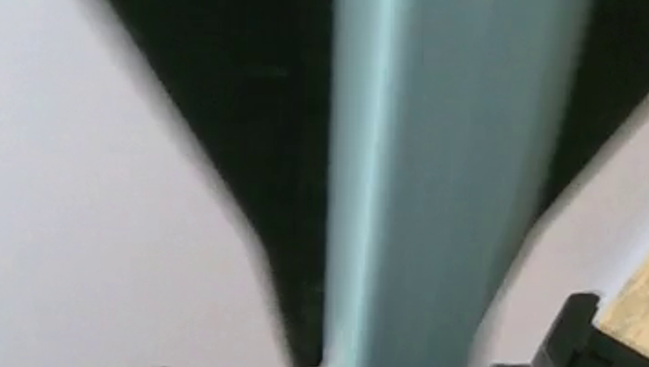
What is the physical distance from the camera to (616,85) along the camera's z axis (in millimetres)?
62

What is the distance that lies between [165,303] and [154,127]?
5.58 inches

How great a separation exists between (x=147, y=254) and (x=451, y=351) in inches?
23.16

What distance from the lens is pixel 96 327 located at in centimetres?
65.0

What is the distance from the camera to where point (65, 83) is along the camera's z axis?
2.015 ft

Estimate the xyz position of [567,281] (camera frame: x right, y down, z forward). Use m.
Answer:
(0.199, 0.080, 0.627)

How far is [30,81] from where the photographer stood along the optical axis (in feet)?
2.017

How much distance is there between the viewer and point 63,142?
623 millimetres

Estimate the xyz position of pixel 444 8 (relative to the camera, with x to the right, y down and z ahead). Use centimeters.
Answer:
(0.8, -1.1, 5.2)

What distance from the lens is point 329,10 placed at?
2.21 inches

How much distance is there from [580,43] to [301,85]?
0.021 meters

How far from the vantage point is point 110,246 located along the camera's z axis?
0.637 metres

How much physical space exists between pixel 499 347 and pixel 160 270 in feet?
0.933

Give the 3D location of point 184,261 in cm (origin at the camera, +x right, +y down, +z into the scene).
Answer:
(-11.0, 6.3, 63.8)

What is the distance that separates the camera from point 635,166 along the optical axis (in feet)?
2.002

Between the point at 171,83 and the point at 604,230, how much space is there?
0.609 metres

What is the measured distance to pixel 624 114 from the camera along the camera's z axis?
6.5 cm

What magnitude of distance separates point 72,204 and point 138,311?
9.9 cm
